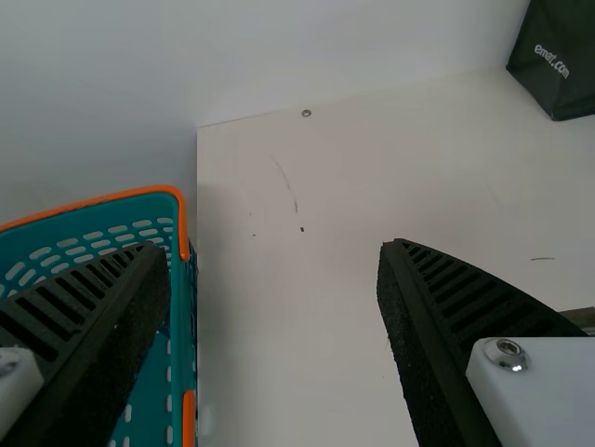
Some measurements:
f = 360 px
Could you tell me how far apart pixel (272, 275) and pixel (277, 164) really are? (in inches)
around 6.5 in
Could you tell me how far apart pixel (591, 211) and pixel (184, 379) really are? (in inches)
around 17.7 in
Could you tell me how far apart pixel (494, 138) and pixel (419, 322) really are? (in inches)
around 18.4 in
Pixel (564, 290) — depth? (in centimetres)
around 35.3 cm
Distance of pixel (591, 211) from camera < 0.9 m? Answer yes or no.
yes
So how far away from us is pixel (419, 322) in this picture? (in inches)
around 3.3 in
